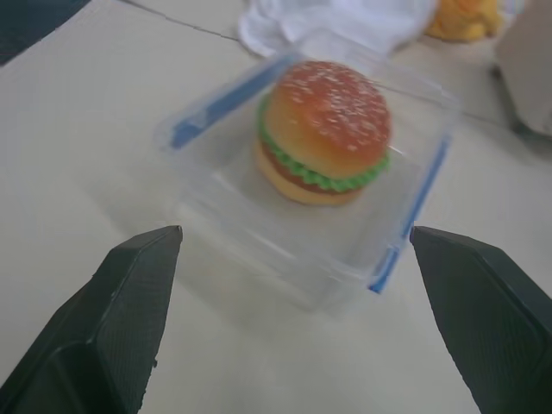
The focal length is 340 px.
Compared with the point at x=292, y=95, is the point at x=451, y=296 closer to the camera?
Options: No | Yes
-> Yes
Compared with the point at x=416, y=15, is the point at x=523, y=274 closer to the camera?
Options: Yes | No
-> Yes
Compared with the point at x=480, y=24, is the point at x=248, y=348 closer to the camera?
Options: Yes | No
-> Yes
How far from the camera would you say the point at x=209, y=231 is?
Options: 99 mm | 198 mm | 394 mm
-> 198 mm
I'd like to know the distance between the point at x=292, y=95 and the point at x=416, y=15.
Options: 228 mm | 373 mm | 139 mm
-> 228 mm
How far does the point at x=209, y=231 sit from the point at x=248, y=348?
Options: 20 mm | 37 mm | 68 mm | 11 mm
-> 68 mm
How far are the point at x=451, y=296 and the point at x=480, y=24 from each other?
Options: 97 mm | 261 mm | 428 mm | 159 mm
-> 428 mm
